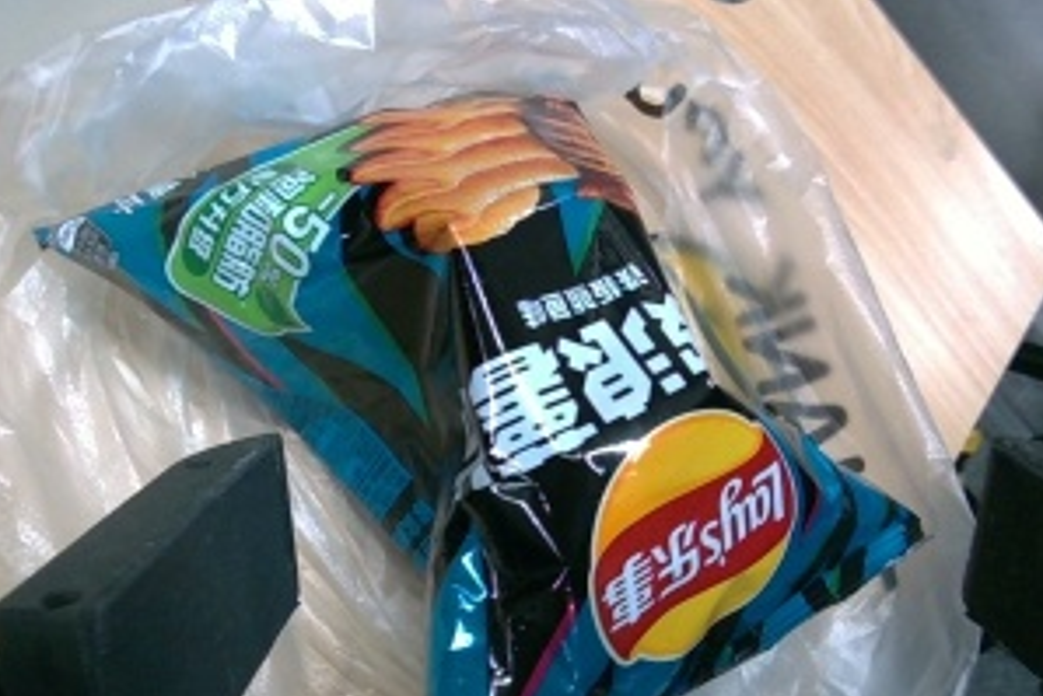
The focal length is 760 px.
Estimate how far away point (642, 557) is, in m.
0.159
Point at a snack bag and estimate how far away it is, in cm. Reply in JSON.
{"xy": [404, 264], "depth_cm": 16.5}
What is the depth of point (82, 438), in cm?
18.7
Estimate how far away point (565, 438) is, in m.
0.152
